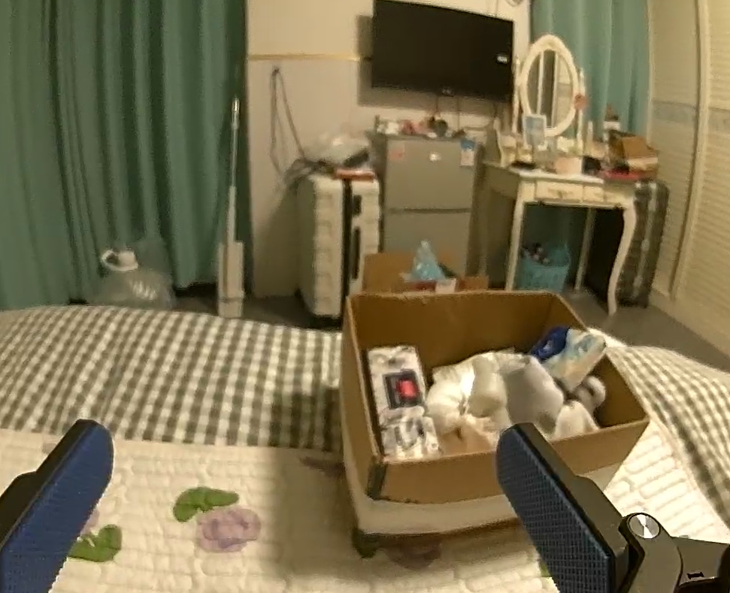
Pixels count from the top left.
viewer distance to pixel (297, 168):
2.05 meters.
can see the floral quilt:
YES.
